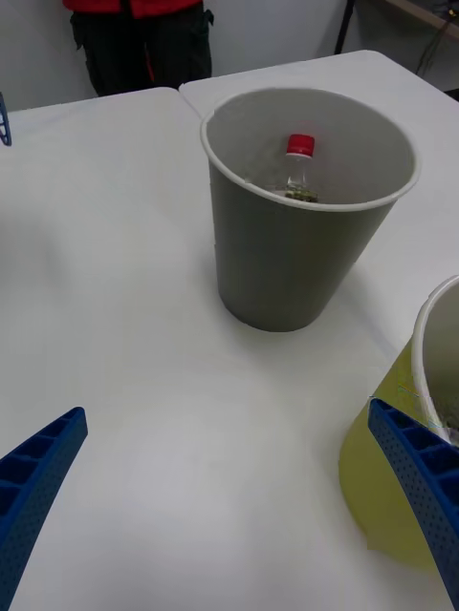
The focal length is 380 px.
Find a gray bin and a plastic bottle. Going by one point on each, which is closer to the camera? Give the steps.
Gray bin: at (287, 248), depth ~ 34.5 cm
Plastic bottle: at (299, 169), depth ~ 44.1 cm
Depths: 34.5 < 44.1
Closer: gray bin
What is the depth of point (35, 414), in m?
0.398
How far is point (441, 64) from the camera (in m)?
2.106
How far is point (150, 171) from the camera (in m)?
0.668
